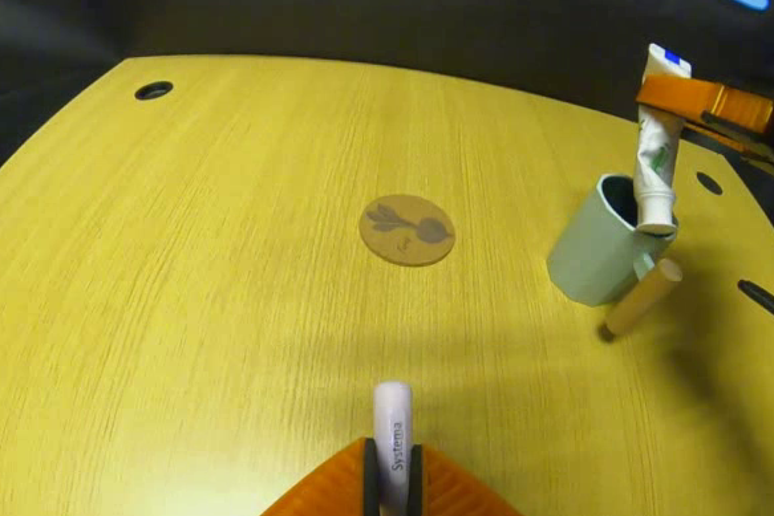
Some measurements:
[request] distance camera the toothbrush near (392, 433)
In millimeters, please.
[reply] about 138 millimeters
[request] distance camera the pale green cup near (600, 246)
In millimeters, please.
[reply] about 279 millimeters
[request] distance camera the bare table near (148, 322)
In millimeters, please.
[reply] about 258 millimeters
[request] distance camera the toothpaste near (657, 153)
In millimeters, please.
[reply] about 223 millimeters
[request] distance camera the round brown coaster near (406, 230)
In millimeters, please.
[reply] about 353 millimeters
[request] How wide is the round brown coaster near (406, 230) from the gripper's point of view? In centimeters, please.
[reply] about 8.2 centimeters
